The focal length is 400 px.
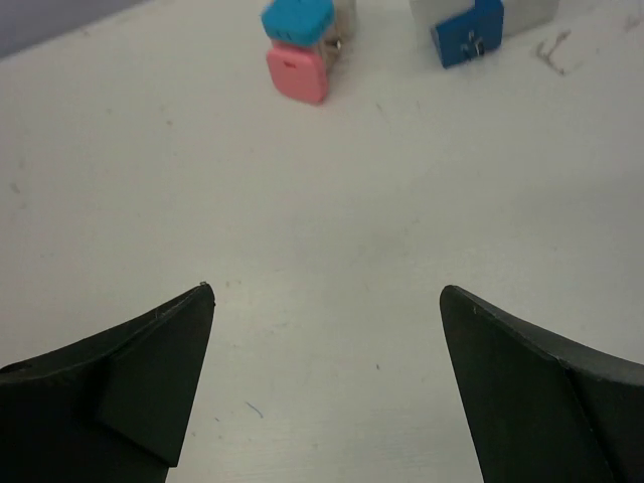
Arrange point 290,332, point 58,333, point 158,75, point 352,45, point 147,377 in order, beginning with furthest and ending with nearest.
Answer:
1. point 158,75
2. point 58,333
3. point 352,45
4. point 290,332
5. point 147,377

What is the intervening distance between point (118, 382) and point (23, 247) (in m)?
0.588

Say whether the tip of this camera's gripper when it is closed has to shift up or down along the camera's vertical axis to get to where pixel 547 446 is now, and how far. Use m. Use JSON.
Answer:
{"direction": "down", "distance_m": 0.021}

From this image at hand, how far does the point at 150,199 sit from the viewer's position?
490mm

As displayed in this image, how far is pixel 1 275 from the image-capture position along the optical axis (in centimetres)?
53.8

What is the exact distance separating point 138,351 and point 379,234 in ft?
1.062

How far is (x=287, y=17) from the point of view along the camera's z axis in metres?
0.385

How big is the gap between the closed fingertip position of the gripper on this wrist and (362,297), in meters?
0.247

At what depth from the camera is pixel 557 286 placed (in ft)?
1.135

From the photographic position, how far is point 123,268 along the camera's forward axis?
0.482 m

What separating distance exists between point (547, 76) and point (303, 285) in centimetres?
31.9

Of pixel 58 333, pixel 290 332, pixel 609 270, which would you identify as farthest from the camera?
pixel 58 333

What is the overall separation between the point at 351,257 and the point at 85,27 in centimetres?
55.9

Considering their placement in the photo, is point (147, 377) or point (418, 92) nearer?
point (147, 377)

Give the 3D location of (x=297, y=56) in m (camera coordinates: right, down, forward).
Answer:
(-0.033, -0.195, 0.402)

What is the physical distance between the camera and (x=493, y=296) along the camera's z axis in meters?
0.359

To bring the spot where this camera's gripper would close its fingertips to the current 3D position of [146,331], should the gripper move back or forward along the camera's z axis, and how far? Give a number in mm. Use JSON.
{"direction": "back", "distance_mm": 51}

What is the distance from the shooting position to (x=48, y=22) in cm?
61.0

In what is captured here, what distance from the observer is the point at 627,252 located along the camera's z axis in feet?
1.102

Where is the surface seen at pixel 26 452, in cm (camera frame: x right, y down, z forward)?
(-4.8, 3.2, 6.2)

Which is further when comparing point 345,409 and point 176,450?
point 345,409

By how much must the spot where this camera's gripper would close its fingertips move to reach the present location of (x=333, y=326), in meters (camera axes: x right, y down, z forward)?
(0.005, 0.060, 0.246)

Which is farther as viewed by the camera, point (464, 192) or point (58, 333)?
point (58, 333)

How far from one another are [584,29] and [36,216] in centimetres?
69.5

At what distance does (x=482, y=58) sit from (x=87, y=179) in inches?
20.10

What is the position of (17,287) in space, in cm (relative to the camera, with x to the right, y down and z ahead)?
(-42.0, 5.3, 52.5)

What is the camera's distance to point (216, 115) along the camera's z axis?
0.487 m
